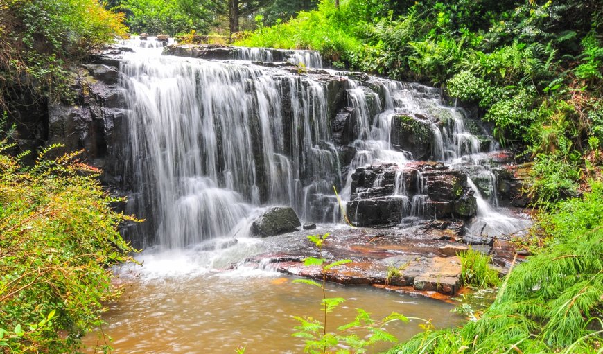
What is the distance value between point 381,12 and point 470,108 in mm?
8022

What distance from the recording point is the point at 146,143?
9422 millimetres

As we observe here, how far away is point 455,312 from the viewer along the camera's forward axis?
491cm

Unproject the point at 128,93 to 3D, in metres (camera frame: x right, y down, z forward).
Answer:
(-4.26, -2.06, 9.50)

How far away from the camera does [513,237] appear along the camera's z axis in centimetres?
805

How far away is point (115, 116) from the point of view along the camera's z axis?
350 inches

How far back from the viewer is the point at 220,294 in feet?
18.7

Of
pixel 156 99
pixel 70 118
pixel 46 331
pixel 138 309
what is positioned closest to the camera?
pixel 46 331

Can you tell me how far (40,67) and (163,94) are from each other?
268 centimetres

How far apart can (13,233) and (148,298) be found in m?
3.22

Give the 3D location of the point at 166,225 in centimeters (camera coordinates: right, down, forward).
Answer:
(-321, 116, 919)

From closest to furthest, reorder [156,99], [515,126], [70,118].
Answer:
[70,118] → [156,99] → [515,126]

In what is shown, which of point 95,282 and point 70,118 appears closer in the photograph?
point 95,282

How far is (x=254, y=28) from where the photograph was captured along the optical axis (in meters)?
29.6

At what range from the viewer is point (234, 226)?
9.68 m

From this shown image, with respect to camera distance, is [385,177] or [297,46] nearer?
[385,177]

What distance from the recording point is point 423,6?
17516mm

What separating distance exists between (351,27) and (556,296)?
17658mm

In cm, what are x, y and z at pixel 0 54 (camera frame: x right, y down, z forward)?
(-597, -243, 764)

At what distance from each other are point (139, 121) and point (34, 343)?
7.98 meters

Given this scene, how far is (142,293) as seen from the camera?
5809mm

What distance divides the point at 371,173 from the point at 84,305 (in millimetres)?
8529
